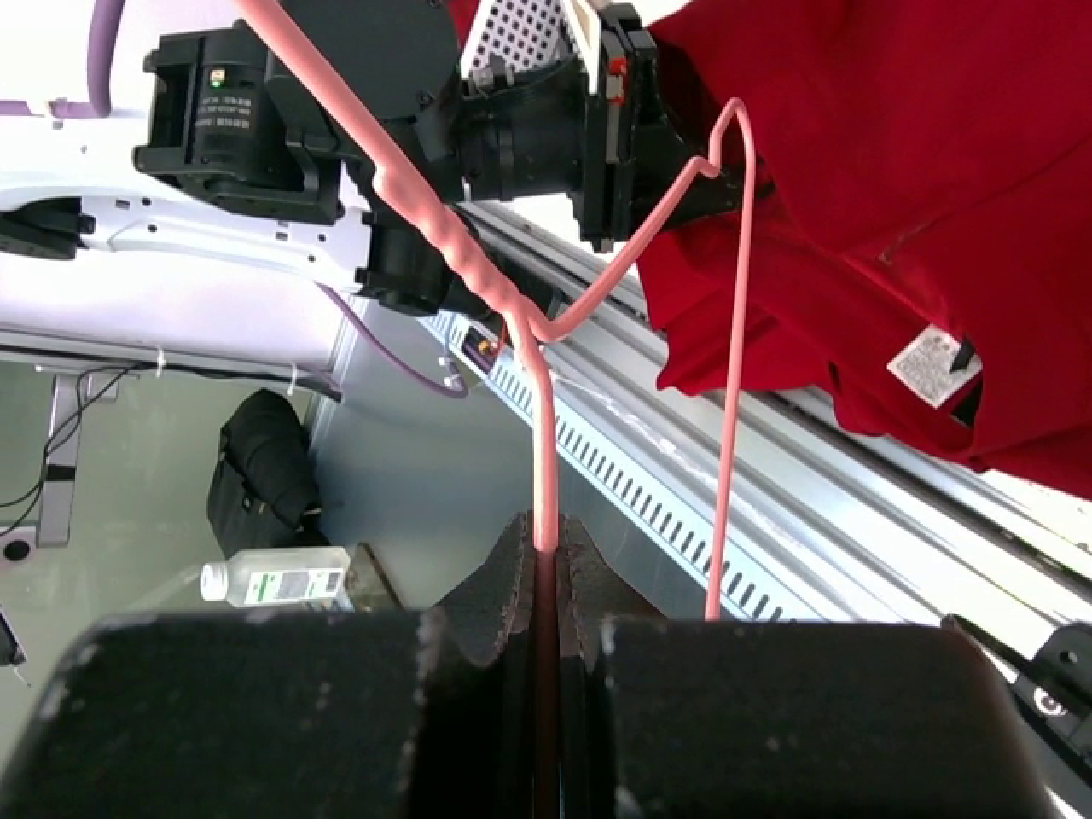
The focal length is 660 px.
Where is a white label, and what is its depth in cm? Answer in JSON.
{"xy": [923, 365], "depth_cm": 32.2}
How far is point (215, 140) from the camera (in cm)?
29.1
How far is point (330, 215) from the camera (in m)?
0.317
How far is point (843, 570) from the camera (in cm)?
39.7
